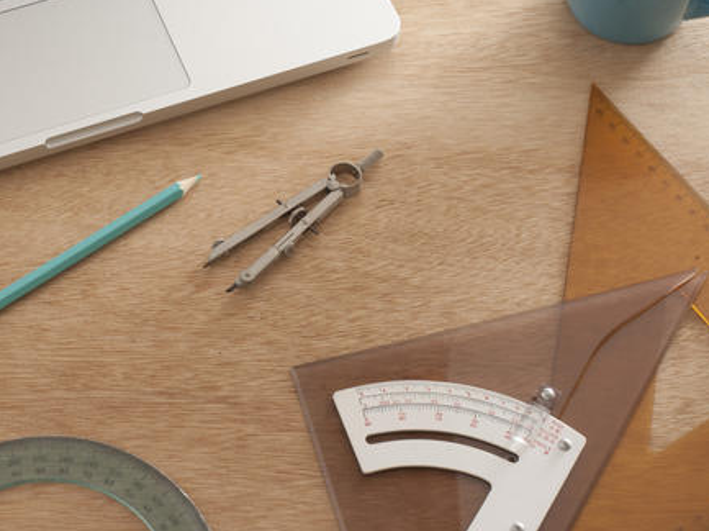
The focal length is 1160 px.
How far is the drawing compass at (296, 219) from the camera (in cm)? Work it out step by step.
Endpoints: (204, 266), (381, 150)
Real size ≈ 14.9 cm
Size in the image = √((381 − 204)² + (266 − 150)²) = 212 px
Distance from the camera = focal length × real size / size in the image = 1160 × 14.9 / 212 = 81.5 cm
